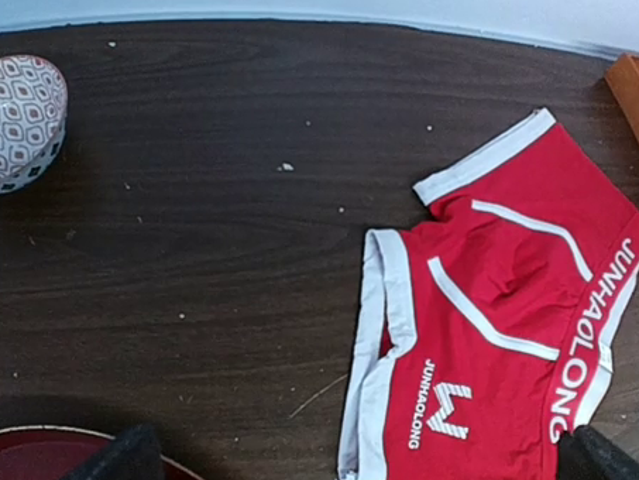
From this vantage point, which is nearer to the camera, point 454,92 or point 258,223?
point 258,223

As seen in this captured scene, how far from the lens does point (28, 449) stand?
0.25 m

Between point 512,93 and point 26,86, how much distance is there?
1.520 ft

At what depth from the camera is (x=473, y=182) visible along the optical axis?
0.39 meters

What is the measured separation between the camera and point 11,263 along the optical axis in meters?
0.30

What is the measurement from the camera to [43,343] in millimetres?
289

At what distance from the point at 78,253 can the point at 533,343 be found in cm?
35.0

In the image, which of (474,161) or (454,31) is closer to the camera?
(474,161)

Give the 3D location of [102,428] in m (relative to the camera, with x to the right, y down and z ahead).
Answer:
(-0.144, 0.125, 0.276)

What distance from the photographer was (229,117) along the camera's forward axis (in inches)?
15.11

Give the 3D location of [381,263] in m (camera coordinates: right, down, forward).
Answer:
(0.046, 0.017, 0.351)

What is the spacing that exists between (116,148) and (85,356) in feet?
0.54

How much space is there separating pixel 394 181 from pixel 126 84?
9.83 inches

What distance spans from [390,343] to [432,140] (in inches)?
7.40

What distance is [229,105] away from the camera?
389 mm

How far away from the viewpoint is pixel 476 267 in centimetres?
34.4

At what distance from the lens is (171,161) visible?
1.179 feet

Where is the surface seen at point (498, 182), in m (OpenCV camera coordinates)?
(0.159, -0.050, 0.400)

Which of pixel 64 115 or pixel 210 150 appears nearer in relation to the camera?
pixel 64 115

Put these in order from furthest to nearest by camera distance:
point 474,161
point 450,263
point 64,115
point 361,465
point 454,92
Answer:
point 454,92 > point 474,161 > point 450,263 > point 64,115 > point 361,465

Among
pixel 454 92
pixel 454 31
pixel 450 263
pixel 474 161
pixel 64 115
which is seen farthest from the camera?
pixel 454 31

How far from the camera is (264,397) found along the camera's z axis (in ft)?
1.00

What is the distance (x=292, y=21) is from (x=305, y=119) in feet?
0.41
